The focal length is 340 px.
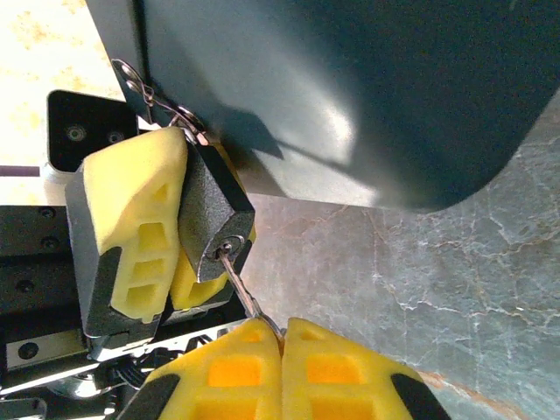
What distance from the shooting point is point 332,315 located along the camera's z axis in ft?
0.731

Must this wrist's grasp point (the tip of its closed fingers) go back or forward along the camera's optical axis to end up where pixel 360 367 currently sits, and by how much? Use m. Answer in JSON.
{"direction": "back", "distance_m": 0.026}

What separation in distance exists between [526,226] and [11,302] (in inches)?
7.11

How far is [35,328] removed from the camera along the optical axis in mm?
128

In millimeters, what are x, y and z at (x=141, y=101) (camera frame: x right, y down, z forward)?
(-63, -47, 150)

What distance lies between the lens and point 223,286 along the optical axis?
5.17 inches

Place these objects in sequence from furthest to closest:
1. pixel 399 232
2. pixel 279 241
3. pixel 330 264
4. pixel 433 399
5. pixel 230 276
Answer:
pixel 279 241, pixel 330 264, pixel 399 232, pixel 230 276, pixel 433 399

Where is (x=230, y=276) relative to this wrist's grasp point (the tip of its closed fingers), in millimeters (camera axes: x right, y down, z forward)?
(-16, -15, 9)

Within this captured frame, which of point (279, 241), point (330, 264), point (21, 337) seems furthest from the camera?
point (279, 241)

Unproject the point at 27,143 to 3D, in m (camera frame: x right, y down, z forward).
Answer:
(-0.442, -0.109, 0.585)

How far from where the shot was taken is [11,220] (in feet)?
0.442

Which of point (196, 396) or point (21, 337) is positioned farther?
point (21, 337)

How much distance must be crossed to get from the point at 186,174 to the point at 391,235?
0.114 m

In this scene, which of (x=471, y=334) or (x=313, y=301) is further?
(x=313, y=301)

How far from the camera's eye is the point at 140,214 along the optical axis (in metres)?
0.097

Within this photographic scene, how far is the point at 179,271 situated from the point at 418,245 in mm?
105

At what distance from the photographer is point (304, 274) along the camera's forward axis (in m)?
0.270

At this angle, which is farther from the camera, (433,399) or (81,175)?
(81,175)

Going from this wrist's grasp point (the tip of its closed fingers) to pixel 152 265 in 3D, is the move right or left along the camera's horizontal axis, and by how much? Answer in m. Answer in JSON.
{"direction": "left", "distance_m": 0.042}

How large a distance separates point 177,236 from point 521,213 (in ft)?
0.370

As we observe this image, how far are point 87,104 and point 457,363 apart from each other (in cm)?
20.3

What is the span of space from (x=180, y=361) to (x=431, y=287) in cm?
11.5

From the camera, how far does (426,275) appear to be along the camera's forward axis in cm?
15.0

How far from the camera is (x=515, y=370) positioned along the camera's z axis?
4.33 inches

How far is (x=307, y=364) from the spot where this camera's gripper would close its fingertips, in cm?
2.5

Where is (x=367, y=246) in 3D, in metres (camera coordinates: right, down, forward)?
(0.048, 0.022, 0.193)

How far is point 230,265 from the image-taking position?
0.102 meters
